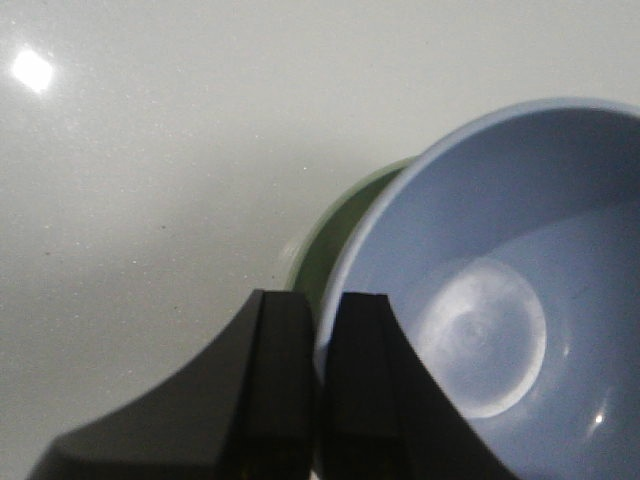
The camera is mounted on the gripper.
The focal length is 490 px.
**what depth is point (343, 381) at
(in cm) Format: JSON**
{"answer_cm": 8.3}

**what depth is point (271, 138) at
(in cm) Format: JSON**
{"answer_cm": 23.1}

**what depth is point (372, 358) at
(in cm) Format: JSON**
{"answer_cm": 9.0}

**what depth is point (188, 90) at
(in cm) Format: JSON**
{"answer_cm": 22.8}

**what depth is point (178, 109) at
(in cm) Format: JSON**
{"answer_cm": 22.6}

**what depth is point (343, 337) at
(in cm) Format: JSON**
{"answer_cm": 9.6}

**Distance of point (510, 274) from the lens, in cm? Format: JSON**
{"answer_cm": 16.9}

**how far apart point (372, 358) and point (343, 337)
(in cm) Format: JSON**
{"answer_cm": 0.8}

